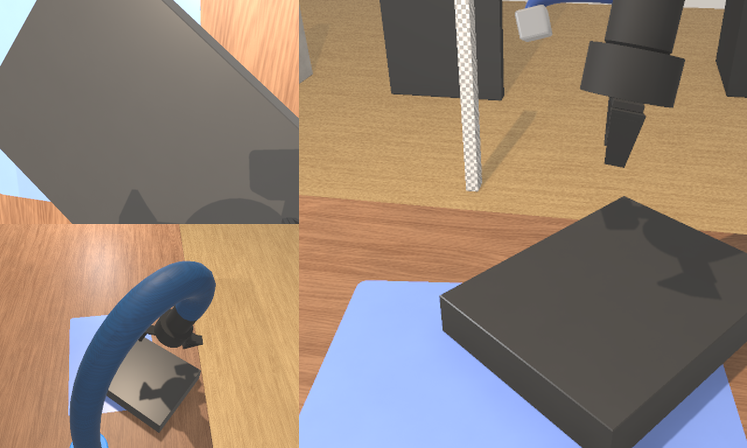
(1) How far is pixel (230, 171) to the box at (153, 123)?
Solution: 6.3 centimetres
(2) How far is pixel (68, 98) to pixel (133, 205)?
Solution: 9.9 centimetres
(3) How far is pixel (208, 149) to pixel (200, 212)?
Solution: 5.0 centimetres
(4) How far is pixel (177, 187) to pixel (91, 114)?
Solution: 8.5 centimetres
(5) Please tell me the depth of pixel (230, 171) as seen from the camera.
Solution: 19.5 centimetres
